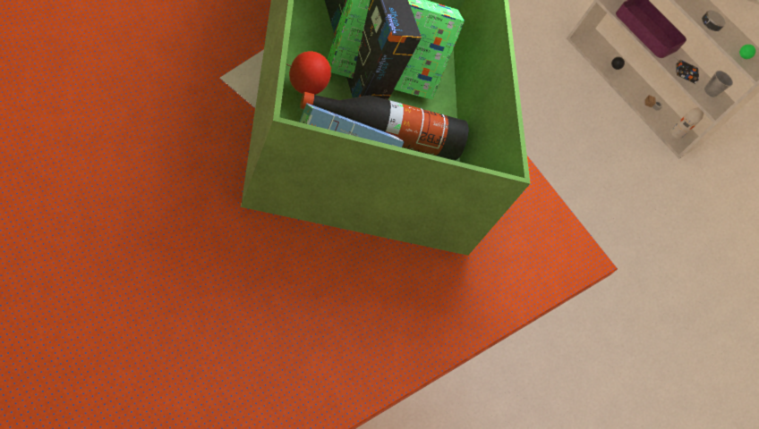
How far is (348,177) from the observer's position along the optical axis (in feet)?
3.866

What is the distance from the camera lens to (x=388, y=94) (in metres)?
1.435

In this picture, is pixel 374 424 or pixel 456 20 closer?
pixel 456 20

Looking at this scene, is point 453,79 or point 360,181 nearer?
point 360,181

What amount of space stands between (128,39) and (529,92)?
211.1cm

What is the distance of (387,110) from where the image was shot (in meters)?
1.368

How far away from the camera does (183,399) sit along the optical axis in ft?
3.442

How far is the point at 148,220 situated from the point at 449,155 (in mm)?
549

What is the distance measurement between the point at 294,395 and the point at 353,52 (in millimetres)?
647

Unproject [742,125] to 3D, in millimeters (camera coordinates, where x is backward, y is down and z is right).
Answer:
(-3582, -409, 1668)

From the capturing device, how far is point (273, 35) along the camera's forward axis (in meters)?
1.334

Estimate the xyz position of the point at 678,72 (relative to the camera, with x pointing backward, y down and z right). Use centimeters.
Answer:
(-316.7, -57.6, 121.7)

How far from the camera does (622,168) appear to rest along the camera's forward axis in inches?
122.84

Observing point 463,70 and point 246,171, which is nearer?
point 246,171

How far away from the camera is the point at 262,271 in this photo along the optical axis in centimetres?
119.8

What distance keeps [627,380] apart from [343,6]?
166.2 centimetres

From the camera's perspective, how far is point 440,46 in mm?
1442
